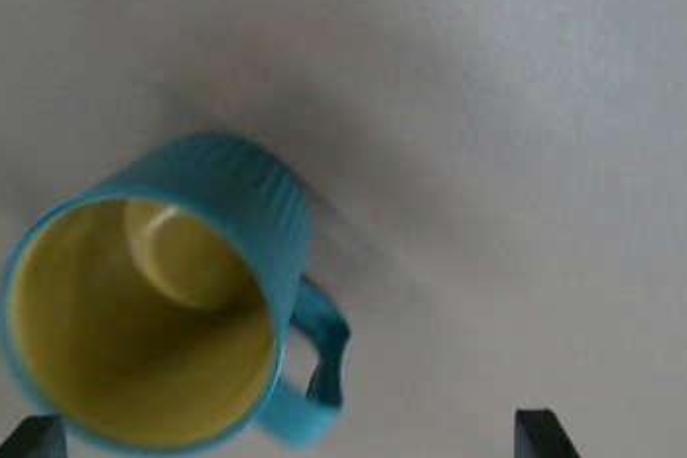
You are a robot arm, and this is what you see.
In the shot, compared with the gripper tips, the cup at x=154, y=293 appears higher.
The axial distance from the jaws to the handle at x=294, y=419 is 83 millimeters.
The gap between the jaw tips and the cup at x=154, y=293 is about 150 millimeters.
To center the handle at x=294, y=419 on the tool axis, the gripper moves 4 millimeters left and 40 millimeters down.
